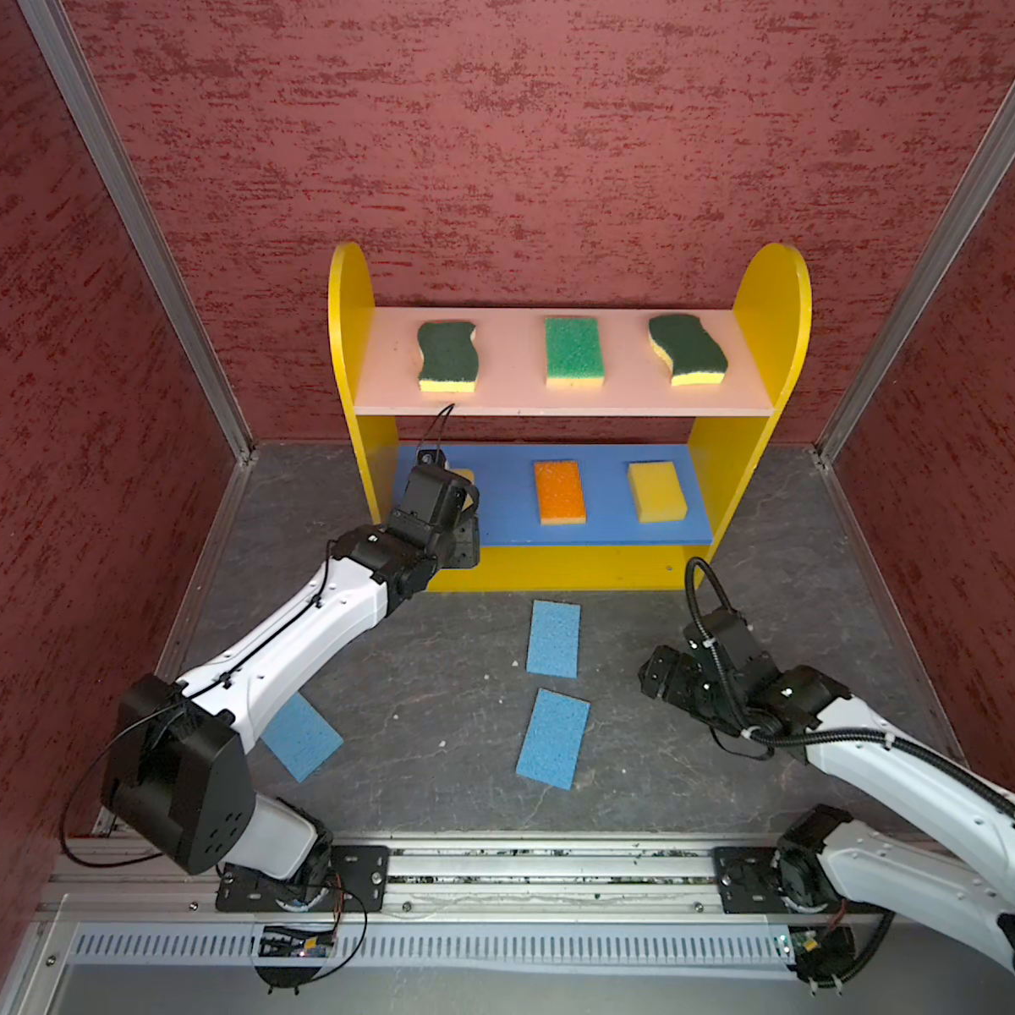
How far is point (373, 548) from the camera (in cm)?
59.0
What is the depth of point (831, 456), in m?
1.26
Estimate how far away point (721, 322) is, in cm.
80.9
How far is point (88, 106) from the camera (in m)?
0.78
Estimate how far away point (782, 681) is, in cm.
61.6
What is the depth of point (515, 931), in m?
0.73
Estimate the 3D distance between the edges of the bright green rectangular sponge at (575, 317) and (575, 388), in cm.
11.4
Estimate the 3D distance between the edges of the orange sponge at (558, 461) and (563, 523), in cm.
10.9
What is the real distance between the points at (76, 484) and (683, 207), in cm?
91.8
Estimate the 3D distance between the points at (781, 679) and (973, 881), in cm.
20.8
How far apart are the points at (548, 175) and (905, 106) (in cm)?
46.7
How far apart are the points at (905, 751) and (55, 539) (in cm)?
94.5
